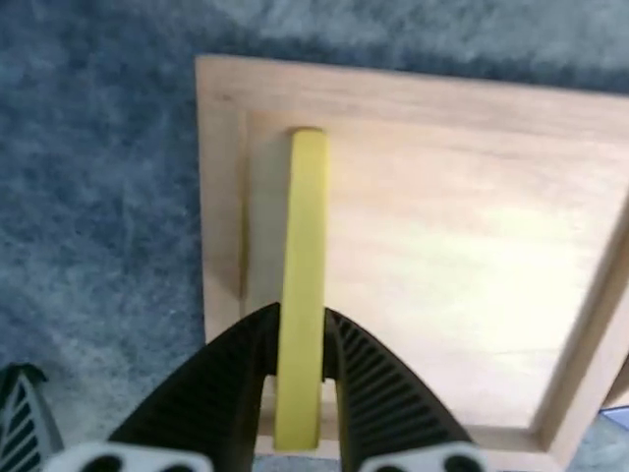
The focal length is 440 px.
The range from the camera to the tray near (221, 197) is 10 cm.
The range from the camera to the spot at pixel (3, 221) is 12 cm.
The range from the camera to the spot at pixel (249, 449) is 9 cm.
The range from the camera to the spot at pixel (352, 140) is 11 cm.
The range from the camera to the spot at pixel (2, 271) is 12 cm.
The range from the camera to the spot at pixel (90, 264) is 12 cm.
